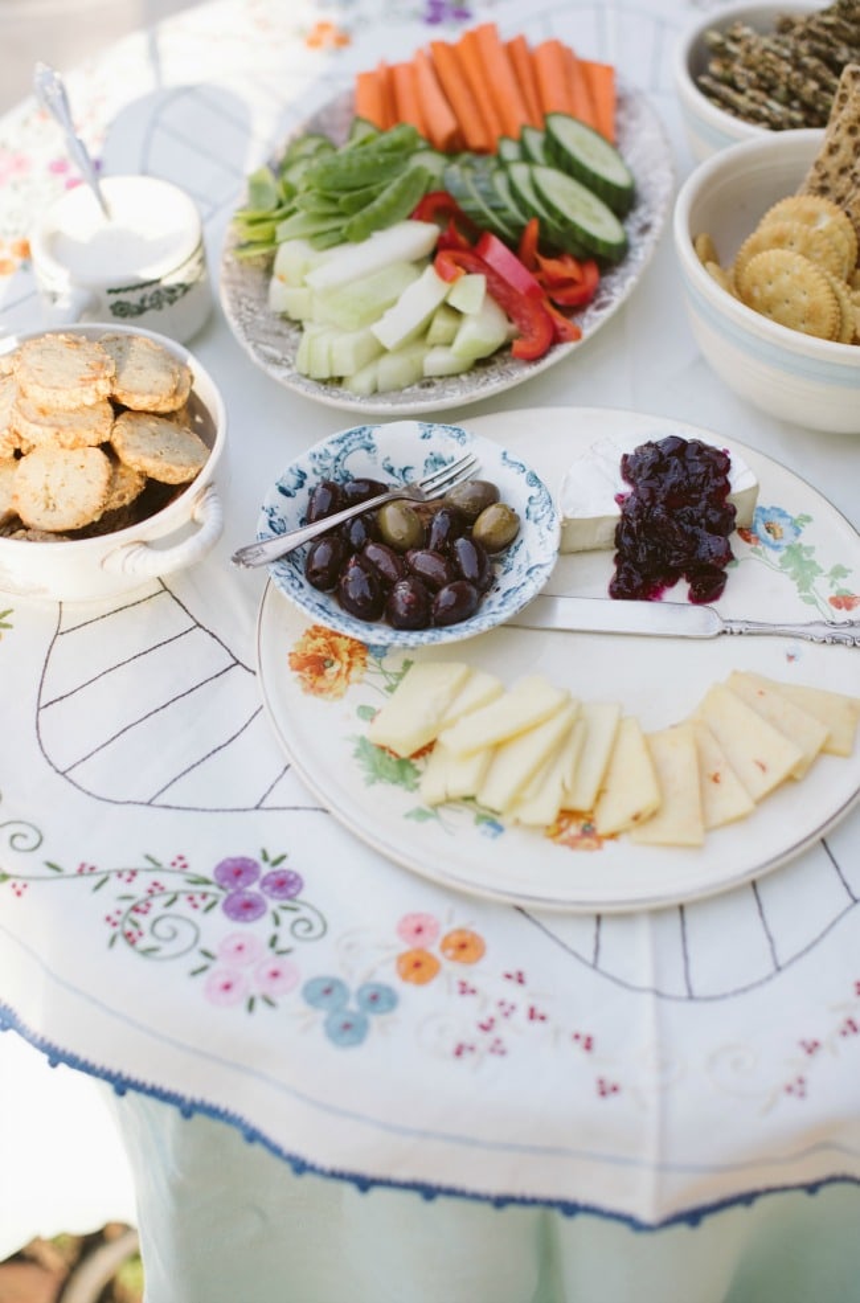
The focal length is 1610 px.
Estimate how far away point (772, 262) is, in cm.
83.1
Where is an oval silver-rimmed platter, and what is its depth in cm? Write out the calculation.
Position in the image: (498, 368)
Edges: (252, 356), (668, 205)
Size in pixels = sqrt((668 - 252)^2 + (356 - 205)^2) = 443 px
Physical size: about 25.5 cm
Depth = focal length * physical size / size in pixels = 1610 * 25.5 / 443 = 92.7 cm
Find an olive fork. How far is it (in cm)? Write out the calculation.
Position in the image: (357, 508)
Edges: (233, 564), (476, 463)
Size in pixels = sqrt((476 - 233)^2 + (564 - 463)^2) = 263 px
Physical size: about 12.9 cm
Depth = focal length * physical size / size in pixels = 1610 * 12.9 / 263 = 79.0 cm
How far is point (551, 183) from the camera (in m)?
0.952
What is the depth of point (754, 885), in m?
0.697
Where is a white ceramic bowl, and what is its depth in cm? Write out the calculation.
Position in the image: (400, 468)
Edges: (262, 505), (559, 537)
Size in pixels = sqrt((559 - 262)^2 + (537 - 505)^2) = 299 px
Physical size: about 14.8 cm
Depth = focal length * physical size / size in pixels = 1610 * 14.8 / 299 = 79.7 cm
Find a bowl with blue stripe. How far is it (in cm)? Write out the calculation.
Position in the image: (737, 326)
Edges: (721, 151), (798, 423)
Size in pixels = sqrt((798 - 721)^2 + (423 - 151)^2) = 283 px
Physical size: about 14.8 cm
Depth = focal length * physical size / size in pixels = 1610 * 14.8 / 283 = 84.2 cm
